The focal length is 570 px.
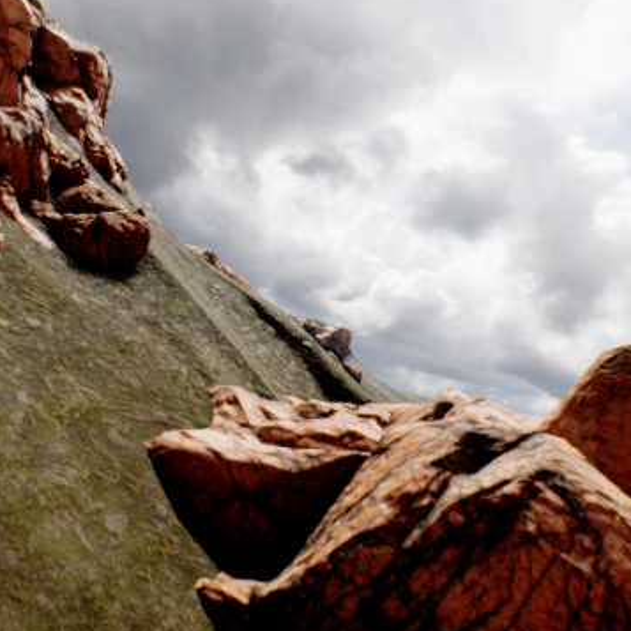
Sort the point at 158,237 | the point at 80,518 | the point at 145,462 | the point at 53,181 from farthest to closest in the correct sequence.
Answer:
the point at 158,237 > the point at 53,181 > the point at 145,462 > the point at 80,518

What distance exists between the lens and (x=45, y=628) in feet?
52.0

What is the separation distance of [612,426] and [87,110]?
181ft

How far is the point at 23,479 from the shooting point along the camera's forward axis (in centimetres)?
1897

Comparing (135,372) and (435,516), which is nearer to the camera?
(435,516)

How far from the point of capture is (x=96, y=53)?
59.8 m

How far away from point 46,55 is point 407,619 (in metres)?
59.9

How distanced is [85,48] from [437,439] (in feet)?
197

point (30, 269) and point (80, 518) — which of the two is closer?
point (80, 518)

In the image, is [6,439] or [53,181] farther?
[53,181]

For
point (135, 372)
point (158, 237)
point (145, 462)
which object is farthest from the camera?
point (158, 237)

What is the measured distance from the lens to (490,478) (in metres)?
19.2

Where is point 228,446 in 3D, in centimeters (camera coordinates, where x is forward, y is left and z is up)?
(2668, 409, -580)

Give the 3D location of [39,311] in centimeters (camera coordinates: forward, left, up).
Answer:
(2832, 1424, 29)

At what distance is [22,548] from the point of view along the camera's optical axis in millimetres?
17053

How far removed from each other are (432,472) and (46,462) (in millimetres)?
13597

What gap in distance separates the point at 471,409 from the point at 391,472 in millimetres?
5804

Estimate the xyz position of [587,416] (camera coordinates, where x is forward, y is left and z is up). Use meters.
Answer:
(22.05, -9.81, -3.48)

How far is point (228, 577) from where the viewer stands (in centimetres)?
2259

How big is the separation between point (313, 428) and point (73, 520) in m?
13.7

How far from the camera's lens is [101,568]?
61.5 ft

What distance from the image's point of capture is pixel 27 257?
31.8 meters

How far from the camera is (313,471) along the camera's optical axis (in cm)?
2612
